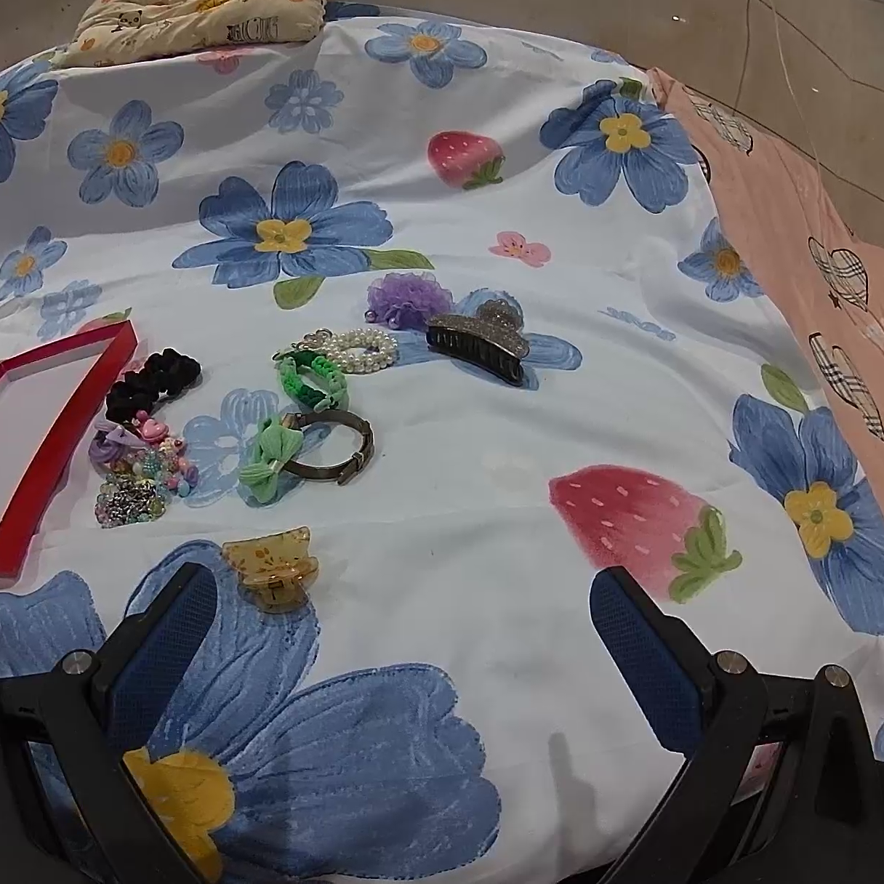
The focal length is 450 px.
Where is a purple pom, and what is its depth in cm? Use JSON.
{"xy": [408, 298], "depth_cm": 38.4}
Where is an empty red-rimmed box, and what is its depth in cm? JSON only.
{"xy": [50, 440], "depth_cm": 25.2}
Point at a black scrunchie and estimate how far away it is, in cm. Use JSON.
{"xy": [155, 379], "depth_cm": 31.3}
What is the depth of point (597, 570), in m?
0.206
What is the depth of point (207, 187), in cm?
51.7
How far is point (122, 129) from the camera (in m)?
0.433
